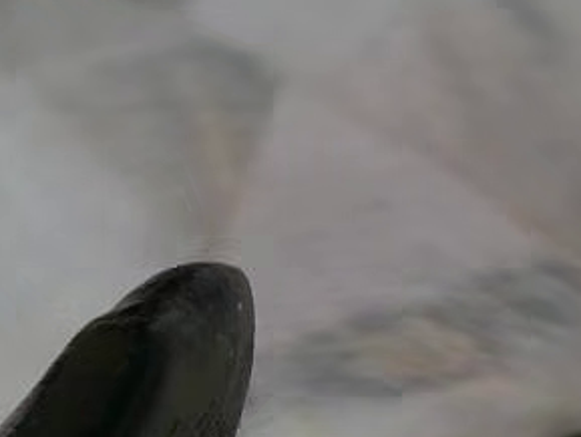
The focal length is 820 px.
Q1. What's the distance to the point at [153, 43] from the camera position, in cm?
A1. 86.7 cm

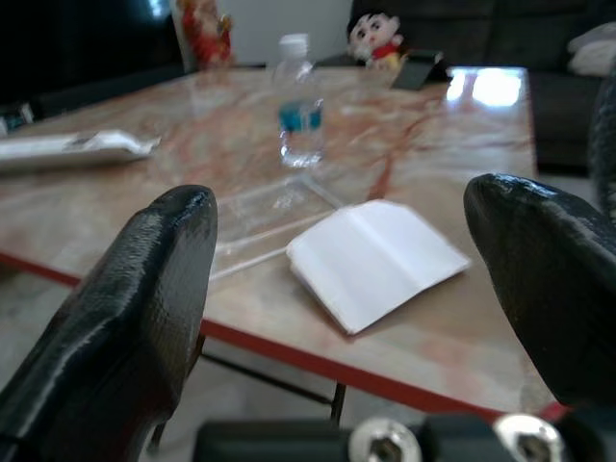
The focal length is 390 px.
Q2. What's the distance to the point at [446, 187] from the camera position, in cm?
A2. 38.0 cm

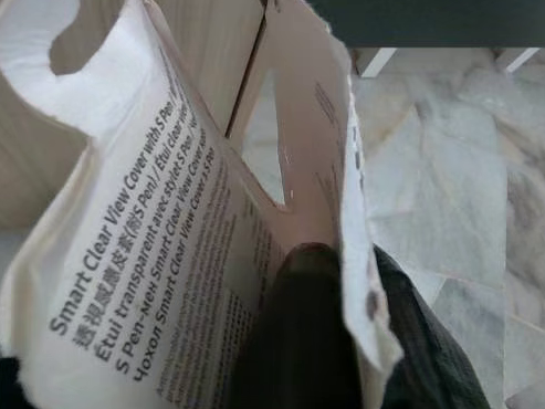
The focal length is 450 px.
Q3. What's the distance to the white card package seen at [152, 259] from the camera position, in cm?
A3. 6.8 cm

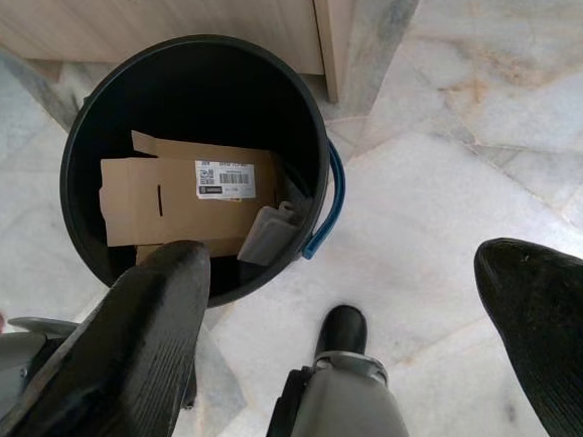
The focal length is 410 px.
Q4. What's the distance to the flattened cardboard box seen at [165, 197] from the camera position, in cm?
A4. 51.2 cm

